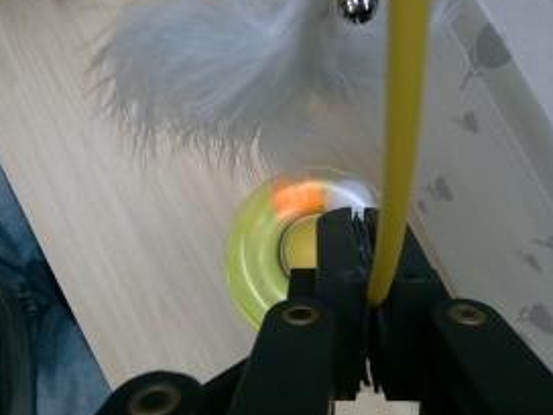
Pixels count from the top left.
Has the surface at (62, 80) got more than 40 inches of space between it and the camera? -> No
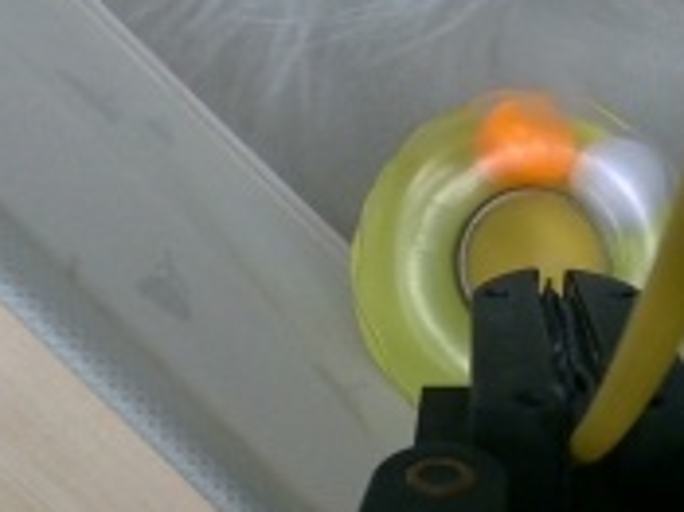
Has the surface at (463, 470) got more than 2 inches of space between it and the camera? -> Yes
